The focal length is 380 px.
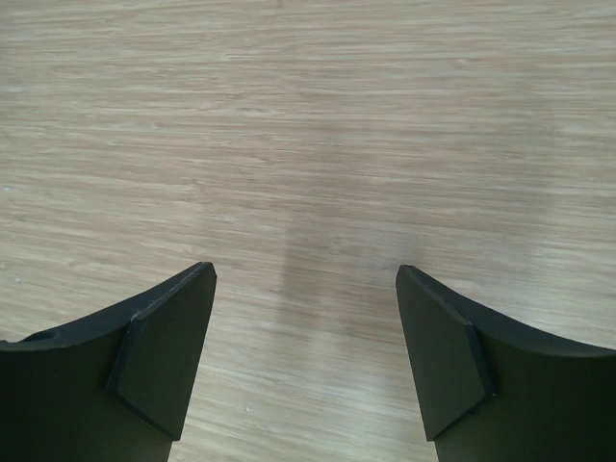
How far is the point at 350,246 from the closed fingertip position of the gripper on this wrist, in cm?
7.9

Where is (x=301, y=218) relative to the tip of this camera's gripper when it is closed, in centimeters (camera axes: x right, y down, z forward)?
(-0.2, -2.5, 8.3)

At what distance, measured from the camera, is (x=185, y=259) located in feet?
0.822

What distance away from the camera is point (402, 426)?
8.00 inches

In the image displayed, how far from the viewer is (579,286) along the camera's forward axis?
0.190 metres

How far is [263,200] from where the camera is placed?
241 mm

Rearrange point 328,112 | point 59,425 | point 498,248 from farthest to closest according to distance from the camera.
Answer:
point 328,112 > point 498,248 > point 59,425

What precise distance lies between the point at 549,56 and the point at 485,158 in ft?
0.217

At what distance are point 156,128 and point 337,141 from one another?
134mm

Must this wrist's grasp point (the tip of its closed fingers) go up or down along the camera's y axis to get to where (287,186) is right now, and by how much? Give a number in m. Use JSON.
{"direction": "up", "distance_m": 0.046}

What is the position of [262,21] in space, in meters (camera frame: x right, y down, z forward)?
(-0.032, -0.144, 0.257)

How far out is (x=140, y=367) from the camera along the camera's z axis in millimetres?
89

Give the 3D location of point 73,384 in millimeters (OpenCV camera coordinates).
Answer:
(-41, 27, 64)

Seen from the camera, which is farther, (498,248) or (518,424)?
(498,248)

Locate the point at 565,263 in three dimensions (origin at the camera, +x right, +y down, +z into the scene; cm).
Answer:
(13.2, 1.7, 19.2)

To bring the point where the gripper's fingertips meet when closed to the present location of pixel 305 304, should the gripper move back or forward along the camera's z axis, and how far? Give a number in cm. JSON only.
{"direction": "forward", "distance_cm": 7.6}

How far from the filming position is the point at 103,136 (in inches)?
11.09

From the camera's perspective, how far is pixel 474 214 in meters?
0.207

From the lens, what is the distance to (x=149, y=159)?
0.268 metres

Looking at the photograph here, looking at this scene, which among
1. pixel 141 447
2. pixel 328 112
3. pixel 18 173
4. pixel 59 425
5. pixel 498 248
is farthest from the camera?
pixel 18 173

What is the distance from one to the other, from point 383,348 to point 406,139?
12.2 centimetres

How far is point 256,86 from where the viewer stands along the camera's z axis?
0.252 meters

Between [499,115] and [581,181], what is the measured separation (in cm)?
5.5

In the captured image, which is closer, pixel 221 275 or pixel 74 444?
pixel 74 444

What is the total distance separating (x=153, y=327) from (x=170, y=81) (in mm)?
228

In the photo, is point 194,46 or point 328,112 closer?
point 328,112

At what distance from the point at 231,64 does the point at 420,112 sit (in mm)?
133
